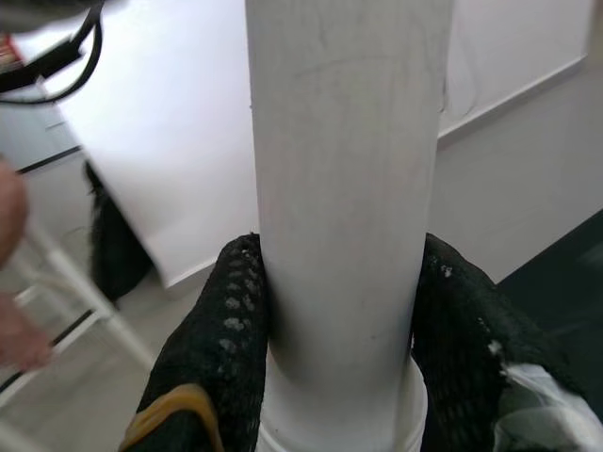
(1) Let me know the depth of the point at column 291, row 389. (in cm) Digits only.
Solution: 8.4
(2) Compute the depth of the point at column 297, row 304 in camera coordinates. (in cm) Digits only.
Solution: 7.5
(3) From the camera, how far is the point at column 328, row 321? (in cm) Digits only.
Solution: 7.4
(4) How much extra depth does the point at column 21, row 375 have over the point at column 348, row 55? (in cm) Digits only.
Solution: 84.9
